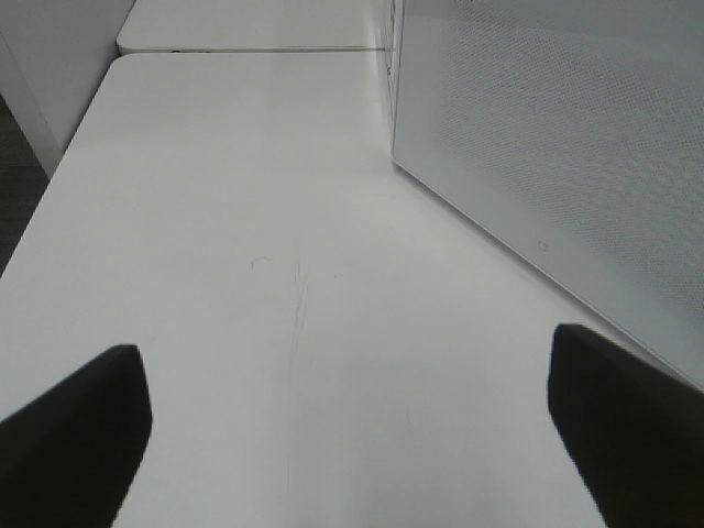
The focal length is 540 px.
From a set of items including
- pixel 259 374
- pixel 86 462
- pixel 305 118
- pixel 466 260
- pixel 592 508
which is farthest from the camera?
pixel 305 118

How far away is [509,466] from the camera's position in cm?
36.1

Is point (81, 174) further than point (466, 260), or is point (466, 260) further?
point (81, 174)

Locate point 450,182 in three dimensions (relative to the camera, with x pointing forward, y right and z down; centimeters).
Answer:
(50.1, 9.3, -5.3)

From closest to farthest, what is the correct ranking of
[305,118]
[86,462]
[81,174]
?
[86,462], [81,174], [305,118]

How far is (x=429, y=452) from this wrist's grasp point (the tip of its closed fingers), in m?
0.276

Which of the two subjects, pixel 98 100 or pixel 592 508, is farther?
pixel 98 100

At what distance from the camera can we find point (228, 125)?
61.8cm

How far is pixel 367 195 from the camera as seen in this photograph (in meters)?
0.538

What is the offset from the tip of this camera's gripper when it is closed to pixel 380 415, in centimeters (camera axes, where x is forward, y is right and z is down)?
(26.5, 2.1, 9.2)

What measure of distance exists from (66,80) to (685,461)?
2.211ft

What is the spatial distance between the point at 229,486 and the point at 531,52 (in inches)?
13.66

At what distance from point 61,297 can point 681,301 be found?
1.546 feet

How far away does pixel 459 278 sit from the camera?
46.7 cm

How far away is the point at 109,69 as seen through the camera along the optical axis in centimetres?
69.8

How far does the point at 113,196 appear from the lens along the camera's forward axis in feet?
1.773

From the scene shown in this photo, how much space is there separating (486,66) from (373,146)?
20.5cm

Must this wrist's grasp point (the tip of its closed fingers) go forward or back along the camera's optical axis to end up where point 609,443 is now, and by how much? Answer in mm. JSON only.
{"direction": "back", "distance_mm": 22}

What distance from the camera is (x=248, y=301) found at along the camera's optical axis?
453 millimetres

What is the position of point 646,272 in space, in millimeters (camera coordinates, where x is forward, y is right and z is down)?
(377, 204, 22)

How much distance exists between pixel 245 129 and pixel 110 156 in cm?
14.6

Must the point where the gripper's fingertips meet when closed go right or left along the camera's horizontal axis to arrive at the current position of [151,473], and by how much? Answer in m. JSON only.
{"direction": "left", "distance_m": 0.130}

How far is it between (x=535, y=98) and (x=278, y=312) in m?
0.253

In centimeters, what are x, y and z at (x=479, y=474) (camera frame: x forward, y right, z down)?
(35.7, 8.4, 15.3)

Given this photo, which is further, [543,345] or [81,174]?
[81,174]

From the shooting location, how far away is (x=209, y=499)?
0.348 m

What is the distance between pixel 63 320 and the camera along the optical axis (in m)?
0.442
